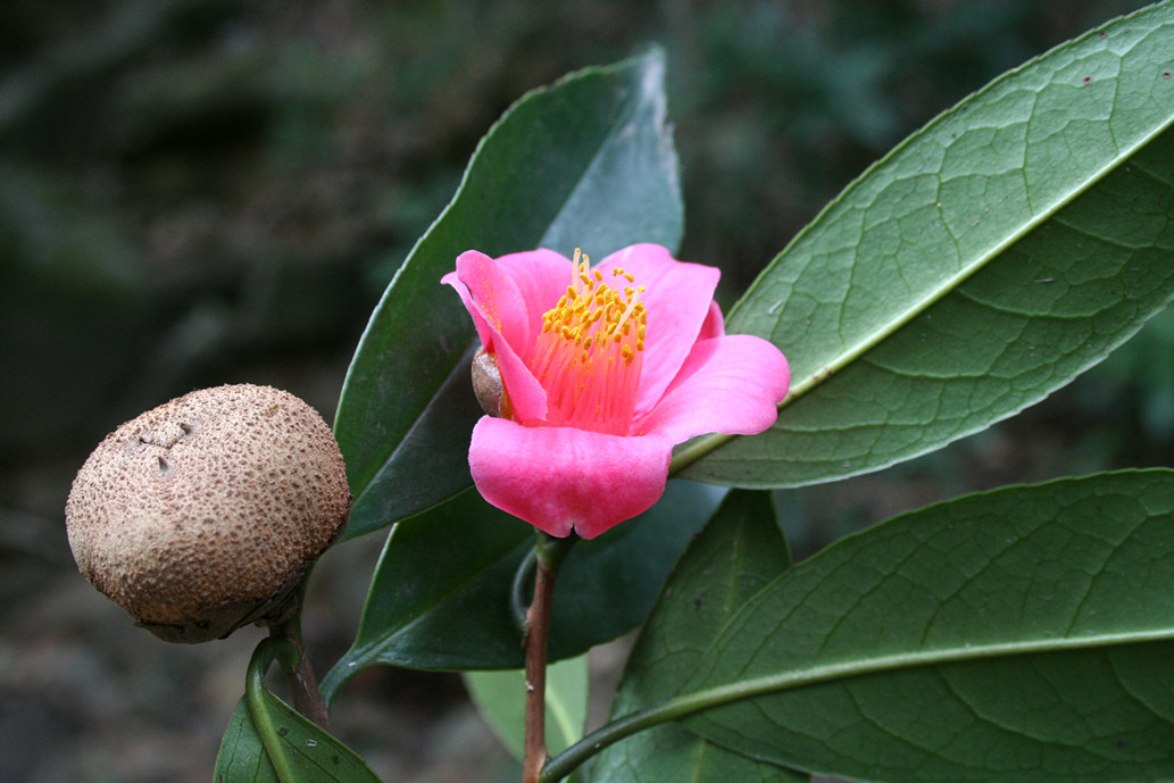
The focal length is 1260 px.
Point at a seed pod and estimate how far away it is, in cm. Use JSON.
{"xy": [209, 509], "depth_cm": 15.8}
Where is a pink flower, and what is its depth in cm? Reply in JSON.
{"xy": [605, 381], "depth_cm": 19.4}
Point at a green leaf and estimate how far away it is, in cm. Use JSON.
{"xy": [500, 209], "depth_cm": 20.3}
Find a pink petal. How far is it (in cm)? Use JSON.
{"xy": [567, 475], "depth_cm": 15.8}
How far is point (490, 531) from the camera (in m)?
0.20
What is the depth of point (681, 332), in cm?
18.9
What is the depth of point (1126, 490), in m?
0.17
